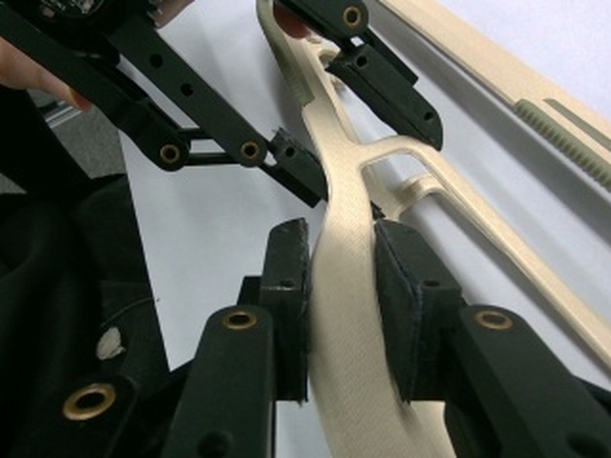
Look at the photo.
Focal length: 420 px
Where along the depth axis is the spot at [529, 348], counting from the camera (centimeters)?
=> That's 6.1 centimeters.
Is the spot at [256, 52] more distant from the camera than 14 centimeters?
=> yep
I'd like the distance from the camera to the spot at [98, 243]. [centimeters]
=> That's 28.5 centimeters.
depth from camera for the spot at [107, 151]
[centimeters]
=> Around 106.9 centimeters.
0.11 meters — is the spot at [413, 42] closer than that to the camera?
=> nope
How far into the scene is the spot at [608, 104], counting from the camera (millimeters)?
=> It's roughly 160 millimeters from the lens.
